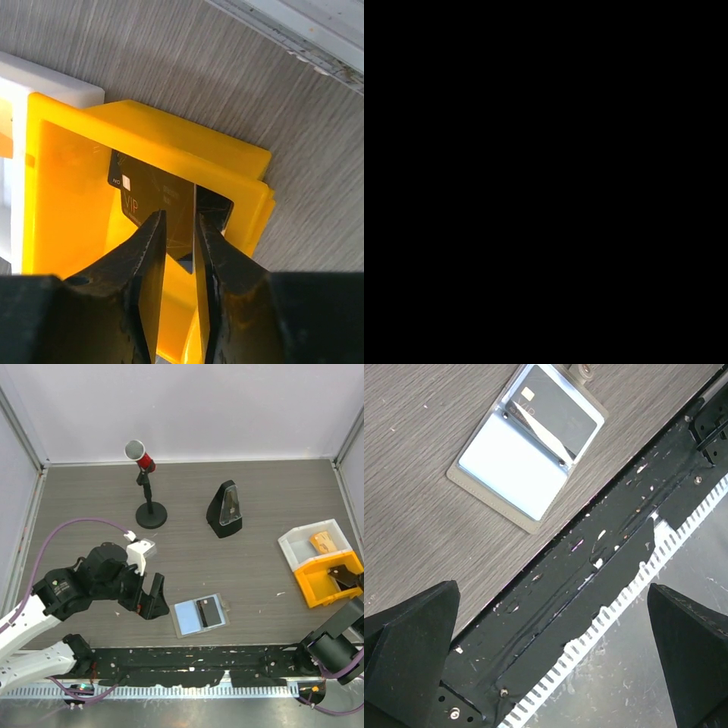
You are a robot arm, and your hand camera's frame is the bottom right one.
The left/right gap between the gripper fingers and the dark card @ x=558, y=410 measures 0.004 m right.
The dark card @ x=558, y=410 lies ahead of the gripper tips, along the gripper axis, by 0.230 m.
